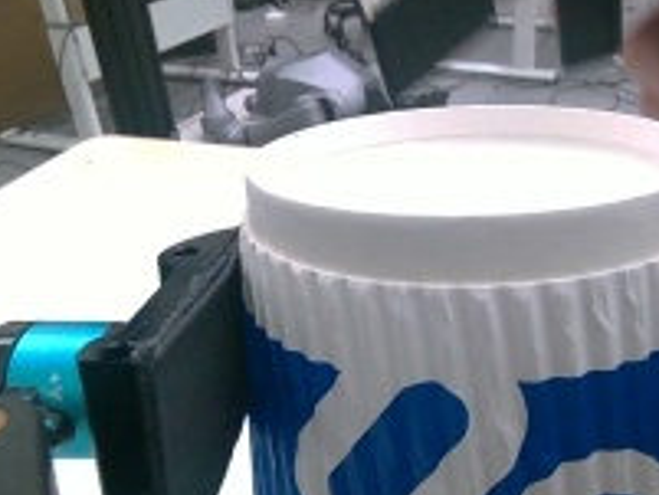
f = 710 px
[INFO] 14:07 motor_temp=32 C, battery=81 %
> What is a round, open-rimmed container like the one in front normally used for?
Holding things
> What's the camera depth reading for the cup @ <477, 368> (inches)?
It's roughly 2.7 inches from the lens.
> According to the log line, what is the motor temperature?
32 C
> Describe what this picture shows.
A black gripper finger touches a ridged white and blue container with a white rim, with a bright white tabletop and a cluttered floor behind it.
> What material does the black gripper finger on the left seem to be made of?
Black plastic
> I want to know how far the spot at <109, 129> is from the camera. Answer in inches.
The camera is 91.4 inches from the spot at <109, 129>.
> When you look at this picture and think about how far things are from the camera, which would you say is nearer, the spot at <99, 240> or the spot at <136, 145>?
The spot at <99, 240>, I think.
